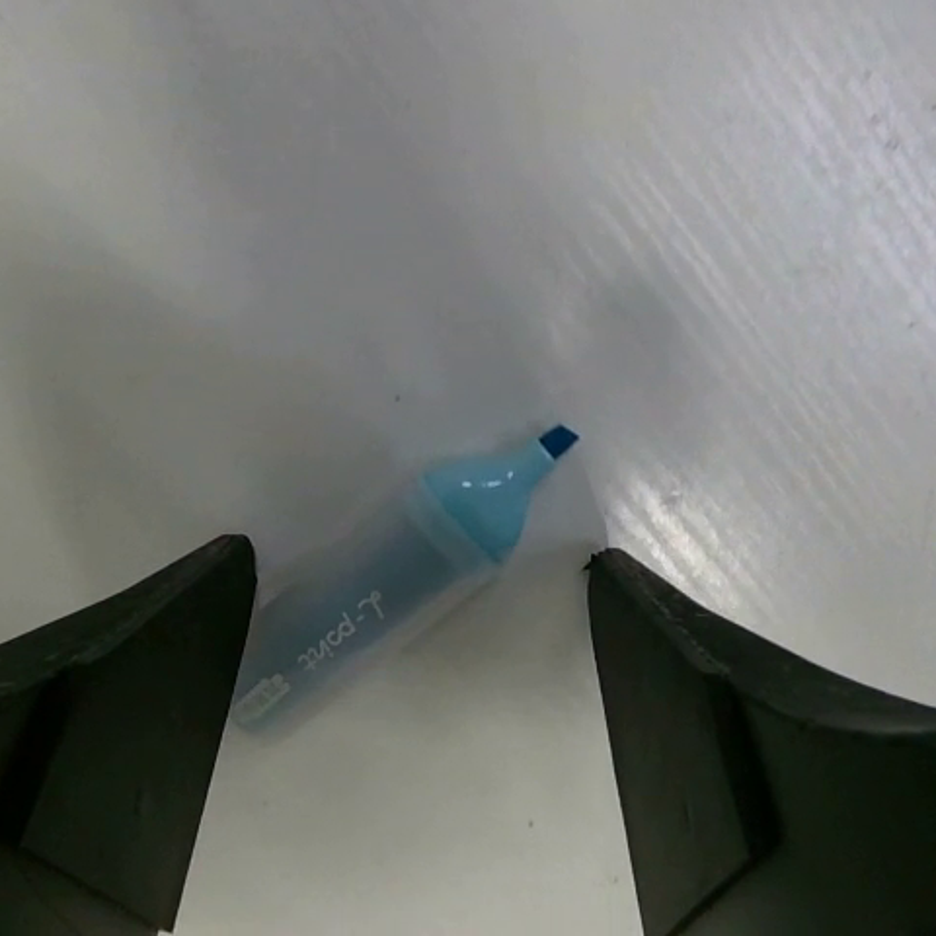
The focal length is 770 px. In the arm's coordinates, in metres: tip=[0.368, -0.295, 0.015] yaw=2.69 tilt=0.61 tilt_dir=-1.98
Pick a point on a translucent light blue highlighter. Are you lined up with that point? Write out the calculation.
Translucent light blue highlighter: at (433, 541)
Where the gripper would land if lowered straight down: (417, 560)
Gap right in the image ≈ 0.003 m
Gap up in the image ≈ 0.005 m
Image right, in the arm's axes = (cos(yaw), sin(yaw)) = (cos(2.69), sin(2.69)) = (-0.900, 0.436)
Image up, in the arm's axes = (-sin(yaw), cos(yaw)) = (-0.436, -0.900)
Move = gap right × image right + gap up × image up = 0.003 × (-0.900, 0.436) + 0.005 × (-0.436, -0.900) = (-0.005, -0.003) m
New position = tip + move = (0.368, -0.295) + (-0.005, -0.003) = (0.363, -0.298) m
Distance to move = √((-0.005)² + (-0.003)²) = 0.006 m
Lined up (within 0.02 m)? 0.006 < 0.02, so yes
